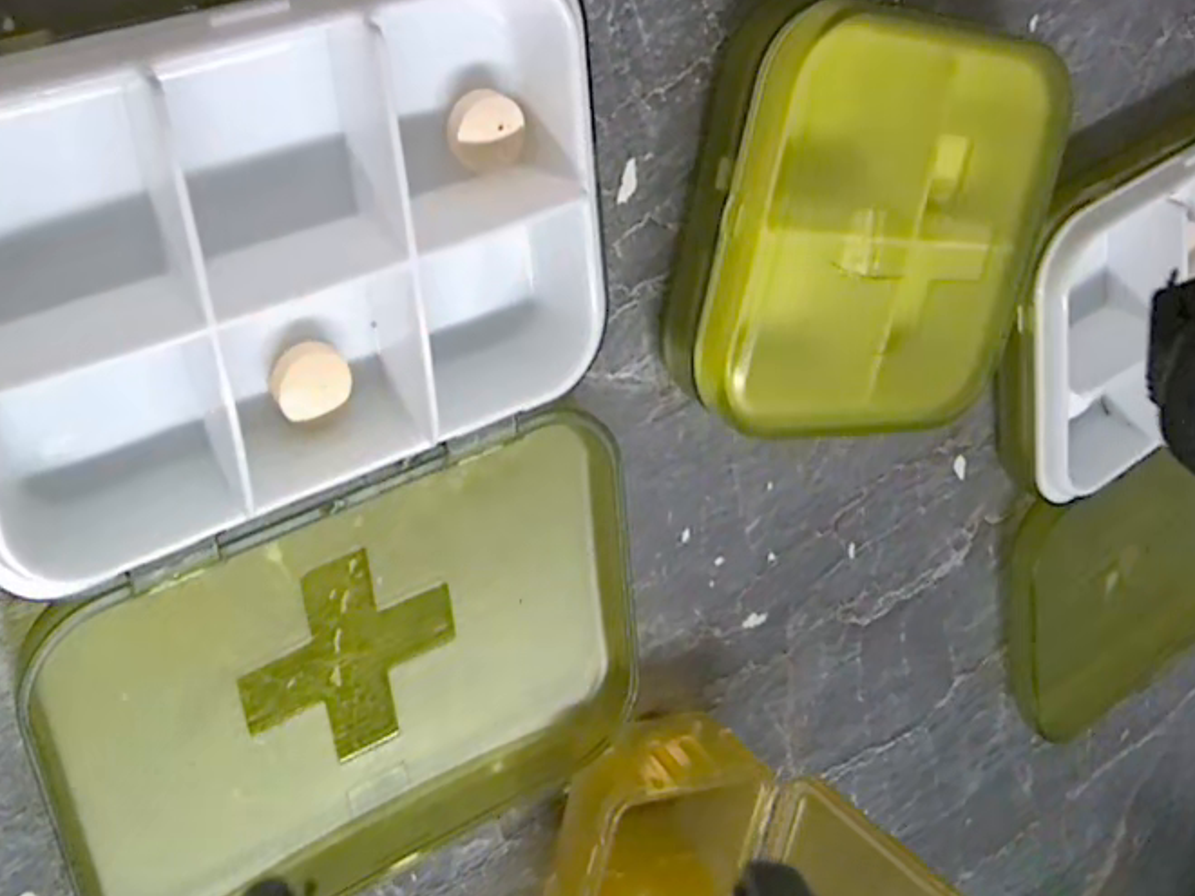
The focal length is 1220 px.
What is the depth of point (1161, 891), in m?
0.39
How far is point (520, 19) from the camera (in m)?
0.16
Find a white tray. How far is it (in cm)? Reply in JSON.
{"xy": [189, 192], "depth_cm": 14.6}
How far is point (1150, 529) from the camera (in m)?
0.30
